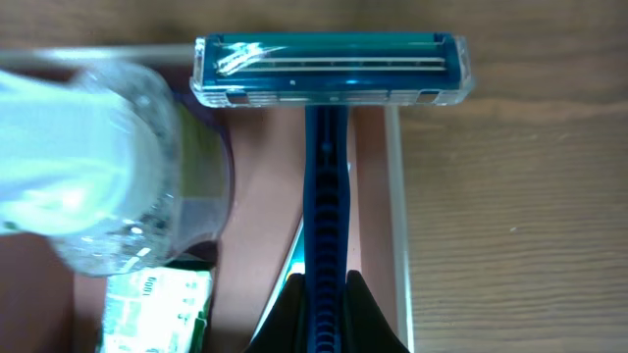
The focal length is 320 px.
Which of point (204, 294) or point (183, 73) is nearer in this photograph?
point (183, 73)

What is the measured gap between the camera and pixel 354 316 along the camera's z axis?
0.063m

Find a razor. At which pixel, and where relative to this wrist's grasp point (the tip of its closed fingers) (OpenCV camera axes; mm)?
(326, 196), offset (3, -29, -23)

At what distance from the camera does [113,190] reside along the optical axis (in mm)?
88

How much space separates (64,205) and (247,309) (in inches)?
5.79

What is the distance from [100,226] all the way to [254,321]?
13.8 cm

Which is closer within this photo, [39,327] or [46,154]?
[46,154]

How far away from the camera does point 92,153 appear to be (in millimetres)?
84

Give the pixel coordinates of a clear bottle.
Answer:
(108, 168)

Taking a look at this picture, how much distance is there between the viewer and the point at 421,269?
0.213 m

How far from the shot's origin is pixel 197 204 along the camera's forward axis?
0.450 ft

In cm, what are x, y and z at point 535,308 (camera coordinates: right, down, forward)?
(14.8, 8.9, 21.4)

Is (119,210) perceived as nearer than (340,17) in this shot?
Yes

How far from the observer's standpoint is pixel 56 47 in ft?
0.701

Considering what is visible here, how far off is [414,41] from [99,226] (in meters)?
0.098

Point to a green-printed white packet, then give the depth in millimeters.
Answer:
[157, 309], 175 millimeters

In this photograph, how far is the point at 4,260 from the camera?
15.8 centimetres

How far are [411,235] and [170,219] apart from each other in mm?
155

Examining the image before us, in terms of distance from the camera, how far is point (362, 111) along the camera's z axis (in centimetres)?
21.3

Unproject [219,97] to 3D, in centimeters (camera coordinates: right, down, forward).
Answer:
(-2.0, -1.6, 6.5)
